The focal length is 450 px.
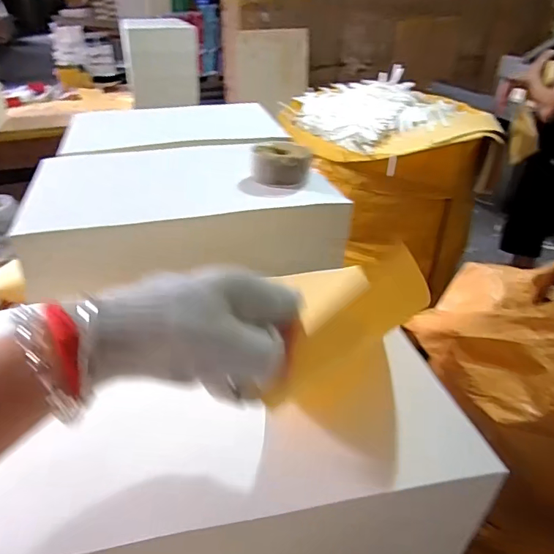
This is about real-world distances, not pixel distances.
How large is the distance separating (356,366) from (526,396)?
2.813 ft

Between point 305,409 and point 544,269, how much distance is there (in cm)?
144.5

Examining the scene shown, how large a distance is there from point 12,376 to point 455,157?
1.799 m

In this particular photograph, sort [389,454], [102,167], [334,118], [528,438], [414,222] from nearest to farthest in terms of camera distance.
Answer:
[389,454] → [102,167] → [528,438] → [414,222] → [334,118]

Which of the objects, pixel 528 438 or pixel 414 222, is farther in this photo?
pixel 414 222

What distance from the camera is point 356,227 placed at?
173.1 cm

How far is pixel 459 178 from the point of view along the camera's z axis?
5.924 ft

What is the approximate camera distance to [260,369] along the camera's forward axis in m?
0.225

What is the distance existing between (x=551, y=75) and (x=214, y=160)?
1.885m

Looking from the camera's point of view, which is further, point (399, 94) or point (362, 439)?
point (399, 94)

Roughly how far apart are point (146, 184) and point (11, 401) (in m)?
0.582

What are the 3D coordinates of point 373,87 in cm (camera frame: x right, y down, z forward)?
(40.4, -79.6, 202.8)

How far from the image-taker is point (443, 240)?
193.7 centimetres

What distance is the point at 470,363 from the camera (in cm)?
115.6

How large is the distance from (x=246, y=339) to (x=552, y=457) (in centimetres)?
118.5

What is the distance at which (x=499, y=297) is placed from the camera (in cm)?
141.7

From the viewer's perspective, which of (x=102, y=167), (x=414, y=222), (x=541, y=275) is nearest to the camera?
(x=102, y=167)

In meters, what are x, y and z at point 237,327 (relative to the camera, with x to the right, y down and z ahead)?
(-0.020, 0.026, 0.226)

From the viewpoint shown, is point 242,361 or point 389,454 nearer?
point 242,361

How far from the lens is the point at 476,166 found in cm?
181.6

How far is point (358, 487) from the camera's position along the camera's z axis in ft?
0.891

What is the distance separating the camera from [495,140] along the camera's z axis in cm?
175.4

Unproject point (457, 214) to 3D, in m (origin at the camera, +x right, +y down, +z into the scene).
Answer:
(0.728, -0.248, 1.913)
